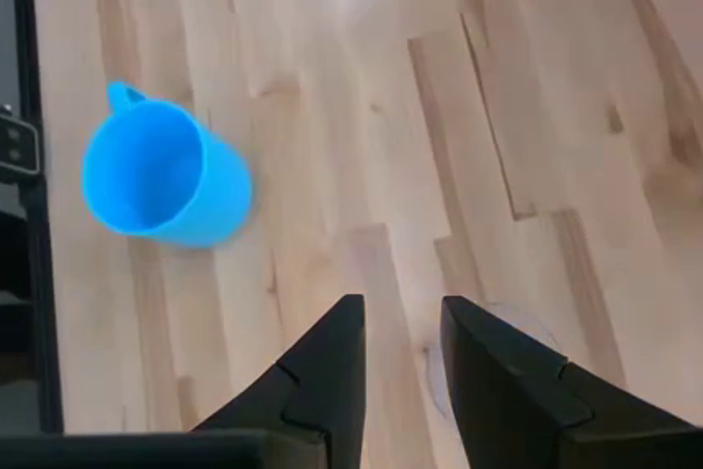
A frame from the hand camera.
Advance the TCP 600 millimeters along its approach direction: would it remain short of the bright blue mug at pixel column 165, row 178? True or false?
false
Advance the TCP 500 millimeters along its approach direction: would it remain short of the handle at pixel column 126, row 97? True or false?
false
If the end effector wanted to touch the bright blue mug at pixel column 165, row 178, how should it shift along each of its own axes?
16.2 centimeters left, 5.0 centimeters down, 29.3 centimeters forward
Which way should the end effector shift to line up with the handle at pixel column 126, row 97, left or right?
left
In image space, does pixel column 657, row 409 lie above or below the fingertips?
below
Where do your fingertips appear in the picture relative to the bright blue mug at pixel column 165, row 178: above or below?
below
